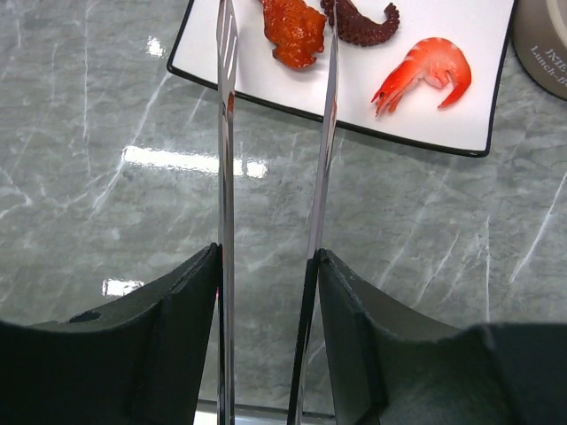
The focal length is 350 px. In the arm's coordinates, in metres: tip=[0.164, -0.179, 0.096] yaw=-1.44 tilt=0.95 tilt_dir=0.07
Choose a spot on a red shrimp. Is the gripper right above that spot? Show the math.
Red shrimp: pixel (425, 75)
Spot straight below the gripper: (264, 248)
Offset right in the picture ≈ 0.105 m
Offset up in the picture ≈ 0.115 m
Picture right, in the arm's axes = (cos(yaw), sin(yaw)) = (cos(-1.44), sin(-1.44)) = (0.130, -0.991)
Picture up, in the arm's axes = (-sin(yaw), cos(yaw)) = (0.991, 0.130)
Move = offset right × picture right + offset up × picture up = 0.105 × (0.130, -0.991) + 0.115 × (0.991, 0.130) = (0.128, -0.089) m
Goal = tip + move = (0.164, -0.179) + (0.128, -0.089) = (0.292, -0.268) m
Length of the move = √(0.128² + (-0.089)²) = 0.156 m
Lined up (within 0.02 m)? 0.156 ≥ 0.02, so no
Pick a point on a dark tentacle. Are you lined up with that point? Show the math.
Dark tentacle: pixel (359, 23)
Spot straight below the gripper: (264, 248)
Offset right in the picture ≈ 0.061 m
Offset up in the picture ≈ 0.149 m
Picture right, in the arm's axes = (cos(yaw), sin(yaw)) = (cos(-1.44), sin(-1.44)) = (0.130, -0.991)
Picture up, in the arm's axes = (-sin(yaw), cos(yaw)) = (0.991, 0.130)
Move = offset right × picture right + offset up × picture up = 0.061 × (0.130, -0.991) + 0.149 × (0.991, 0.130) = (0.156, -0.041) m
Goal = tip + move = (0.164, -0.179) + (0.156, -0.041) = (0.320, -0.220) m
Length of the move = √(0.156² + (-0.041)²) = 0.161 m
Lined up (within 0.02 m)? 0.161 ≥ 0.02, so no
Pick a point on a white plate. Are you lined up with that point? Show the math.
White plate: pixel (425, 116)
Spot straight below the gripper: (264, 248)
Offset right in the picture ≈ 0.106 m
Offset up in the picture ≈ 0.089 m
Picture right, in the arm's axes = (cos(yaw), sin(yaw)) = (cos(-1.44), sin(-1.44)) = (0.130, -0.991)
Picture up, in the arm's axes = (-sin(yaw), cos(yaw)) = (0.991, 0.130)
Move = offset right × picture right + offset up × picture up = 0.106 × (0.130, -0.991) + 0.089 × (0.991, 0.130) = (0.102, -0.093) m
Goal = tip + move = (0.164, -0.179) + (0.102, -0.093) = (0.266, -0.272) m
Length of the move = √(0.102² + (-0.093)²) = 0.138 m
Lined up (within 0.02 m)? 0.138 ≥ 0.02, so no
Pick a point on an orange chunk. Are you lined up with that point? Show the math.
Orange chunk: pixel (296, 31)
Spot straight below the gripper: (264, 248)
Offset right in the picture ≈ 0.018 m
Offset up in the picture ≈ 0.134 m
Picture right, in the arm's axes = (cos(yaw), sin(yaw)) = (cos(-1.44), sin(-1.44)) = (0.130, -0.991)
Picture up, in the arm's axes = (-sin(yaw), cos(yaw)) = (0.991, 0.130)
Move = offset right × picture right + offset up × picture up = 0.018 × (0.130, -0.991) + 0.134 × (0.991, 0.130) = (0.135, 0.000) m
Goal = tip + move = (0.164, -0.179) + (0.135, 0.000) = (0.299, -0.179) m
Length of the move = √(0.135² + 0.000²) = 0.135 m
Lined up (within 0.02 m)? 0.135 ≥ 0.02, so no
